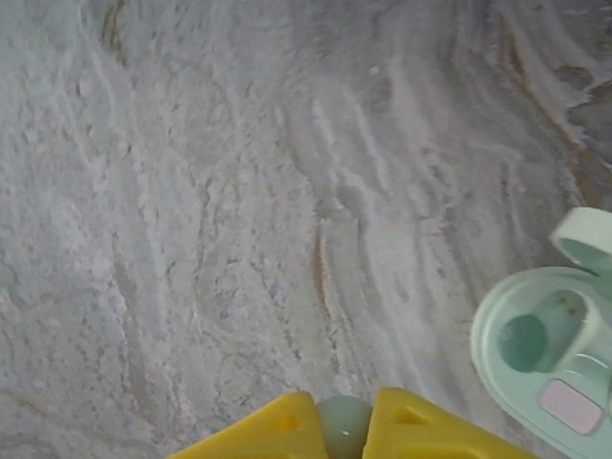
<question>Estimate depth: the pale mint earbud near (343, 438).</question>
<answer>Depth: 83 mm.</answer>
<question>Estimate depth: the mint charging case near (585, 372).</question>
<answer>Depth: 128 mm.</answer>
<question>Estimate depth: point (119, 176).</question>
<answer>Depth: 161 mm.</answer>
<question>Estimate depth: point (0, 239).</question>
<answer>Depth: 165 mm.</answer>
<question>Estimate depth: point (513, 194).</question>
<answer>Depth: 148 mm.</answer>
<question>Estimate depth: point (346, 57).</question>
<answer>Depth: 154 mm.</answer>
